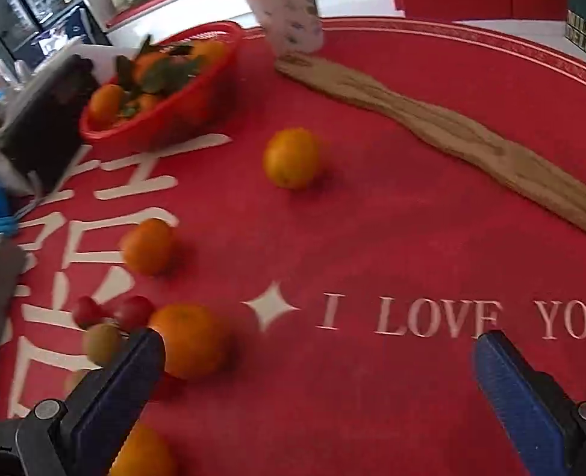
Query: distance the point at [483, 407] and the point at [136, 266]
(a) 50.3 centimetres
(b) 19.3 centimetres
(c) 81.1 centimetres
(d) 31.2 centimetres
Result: (b) 19.3 centimetres
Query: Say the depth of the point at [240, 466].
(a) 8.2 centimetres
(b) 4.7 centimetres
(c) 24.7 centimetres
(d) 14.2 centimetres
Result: (d) 14.2 centimetres
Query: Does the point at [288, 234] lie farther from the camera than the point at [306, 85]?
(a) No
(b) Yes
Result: (a) No
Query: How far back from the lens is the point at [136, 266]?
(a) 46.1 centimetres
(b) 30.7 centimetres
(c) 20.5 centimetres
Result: (c) 20.5 centimetres
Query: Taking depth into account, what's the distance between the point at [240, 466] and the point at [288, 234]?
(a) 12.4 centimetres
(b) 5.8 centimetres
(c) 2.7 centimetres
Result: (a) 12.4 centimetres
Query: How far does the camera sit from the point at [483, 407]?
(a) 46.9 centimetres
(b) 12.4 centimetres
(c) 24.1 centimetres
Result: (b) 12.4 centimetres
